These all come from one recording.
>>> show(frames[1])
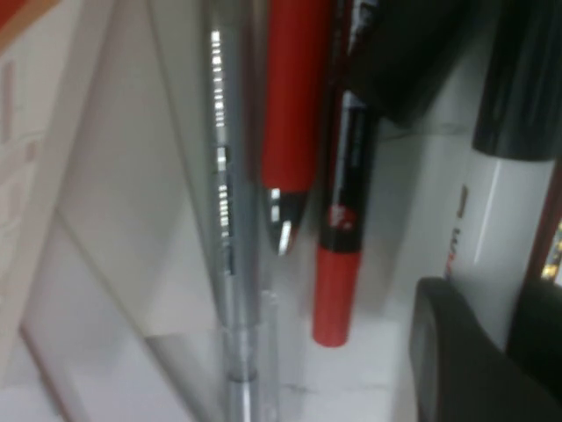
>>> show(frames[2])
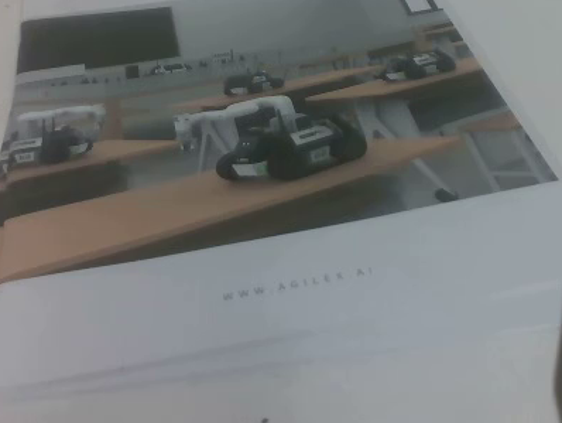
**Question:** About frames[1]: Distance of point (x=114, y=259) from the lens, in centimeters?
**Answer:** Estimated at 12.7 cm.

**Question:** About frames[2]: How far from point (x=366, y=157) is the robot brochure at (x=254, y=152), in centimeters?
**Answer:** ~4.8 cm

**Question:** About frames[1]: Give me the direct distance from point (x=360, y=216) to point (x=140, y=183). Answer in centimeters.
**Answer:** Roughly 5.0 cm in a straight line.

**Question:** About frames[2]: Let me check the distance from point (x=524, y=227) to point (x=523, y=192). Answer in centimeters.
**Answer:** About 1.9 cm apart.

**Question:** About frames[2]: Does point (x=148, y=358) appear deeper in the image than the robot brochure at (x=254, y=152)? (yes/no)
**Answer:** no

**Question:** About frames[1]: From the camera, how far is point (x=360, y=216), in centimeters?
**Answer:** 11.5 cm from the camera.

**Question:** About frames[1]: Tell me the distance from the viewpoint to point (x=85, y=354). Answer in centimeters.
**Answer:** Roughly 13.3 cm.

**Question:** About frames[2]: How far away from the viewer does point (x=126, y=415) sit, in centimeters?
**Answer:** Point (x=126, y=415) sits about 27.1 cm away.

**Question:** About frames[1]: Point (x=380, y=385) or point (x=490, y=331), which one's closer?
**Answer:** Point (x=490, y=331) is nearer the lens.

